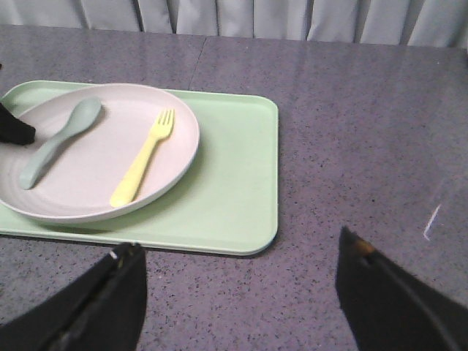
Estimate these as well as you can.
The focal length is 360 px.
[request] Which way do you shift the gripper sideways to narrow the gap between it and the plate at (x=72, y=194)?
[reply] left
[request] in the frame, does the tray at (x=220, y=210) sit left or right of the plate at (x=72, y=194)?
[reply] right
